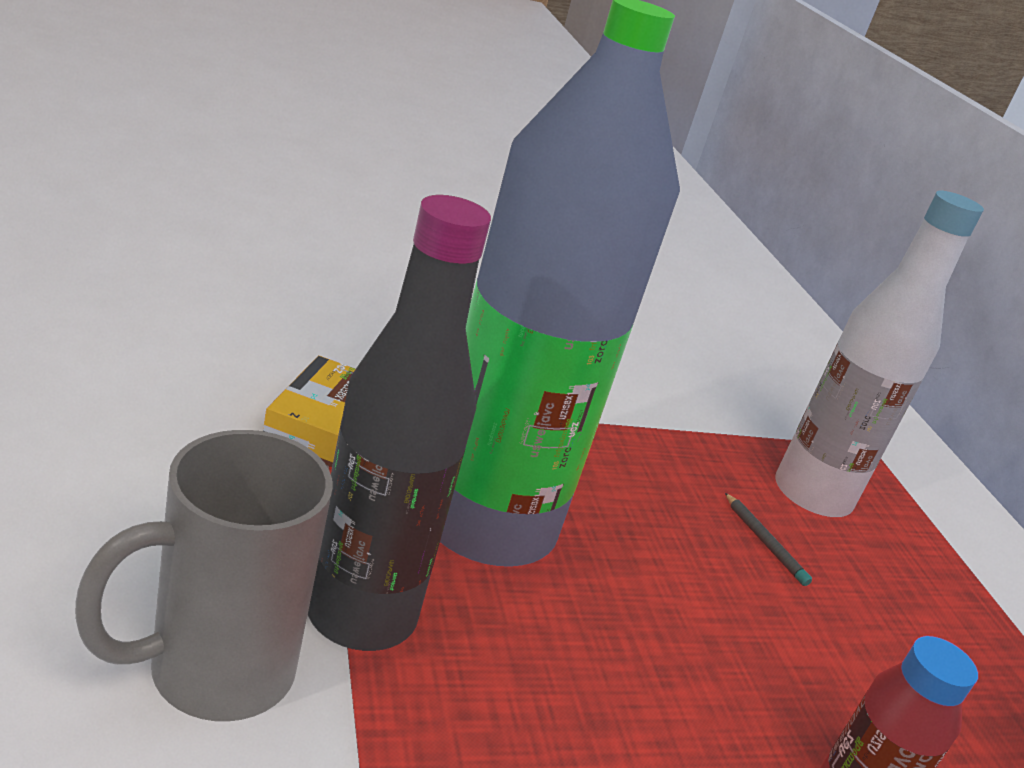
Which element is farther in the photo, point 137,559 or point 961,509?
point 961,509

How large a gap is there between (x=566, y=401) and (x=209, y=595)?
0.684ft

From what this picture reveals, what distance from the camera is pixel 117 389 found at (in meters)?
0.658

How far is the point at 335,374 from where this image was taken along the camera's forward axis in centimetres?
68.3

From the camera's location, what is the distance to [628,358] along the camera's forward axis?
2.833ft

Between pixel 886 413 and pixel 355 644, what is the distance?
1.261 ft

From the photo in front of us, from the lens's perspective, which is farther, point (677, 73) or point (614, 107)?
point (677, 73)

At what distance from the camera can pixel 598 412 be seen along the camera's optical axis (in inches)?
22.50

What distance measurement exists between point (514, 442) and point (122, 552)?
0.216 m

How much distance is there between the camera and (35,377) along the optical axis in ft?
2.125

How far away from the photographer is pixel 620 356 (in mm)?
558

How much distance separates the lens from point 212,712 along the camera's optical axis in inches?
18.35

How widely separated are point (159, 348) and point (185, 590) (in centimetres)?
31.3

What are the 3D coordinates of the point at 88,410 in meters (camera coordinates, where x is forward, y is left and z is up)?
(0.633, 0.259, -0.016)

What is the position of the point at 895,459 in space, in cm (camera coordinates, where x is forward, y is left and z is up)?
(83.0, -30.7, -6.1)

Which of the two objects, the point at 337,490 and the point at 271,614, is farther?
the point at 337,490

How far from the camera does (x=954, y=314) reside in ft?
3.989
